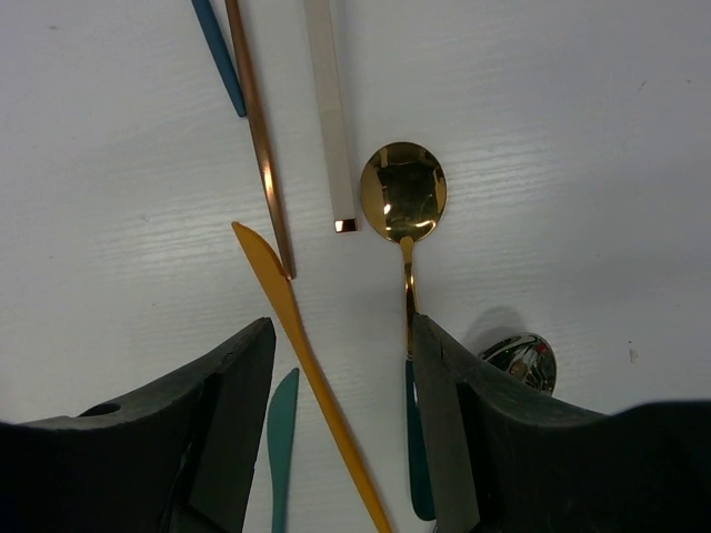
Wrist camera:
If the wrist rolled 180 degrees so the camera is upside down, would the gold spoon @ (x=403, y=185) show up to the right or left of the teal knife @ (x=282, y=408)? left
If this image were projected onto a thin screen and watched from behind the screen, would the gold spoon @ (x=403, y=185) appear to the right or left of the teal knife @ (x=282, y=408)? left
